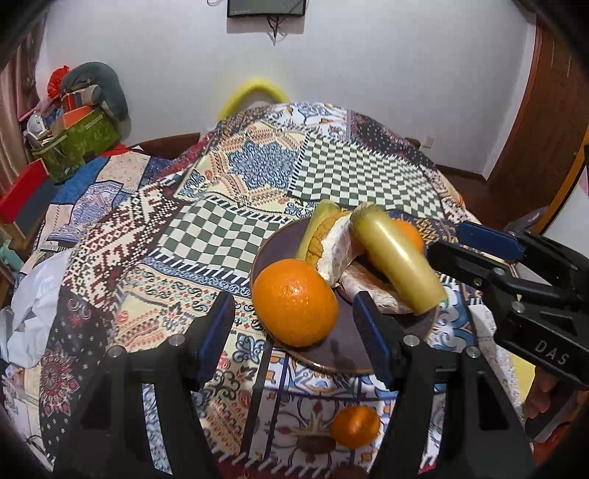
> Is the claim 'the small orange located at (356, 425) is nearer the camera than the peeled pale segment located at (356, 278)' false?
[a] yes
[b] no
b
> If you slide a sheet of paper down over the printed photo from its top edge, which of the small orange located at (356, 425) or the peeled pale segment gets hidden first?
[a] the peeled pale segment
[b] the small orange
a
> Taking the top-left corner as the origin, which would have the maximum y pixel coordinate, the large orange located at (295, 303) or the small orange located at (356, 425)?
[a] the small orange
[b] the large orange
a
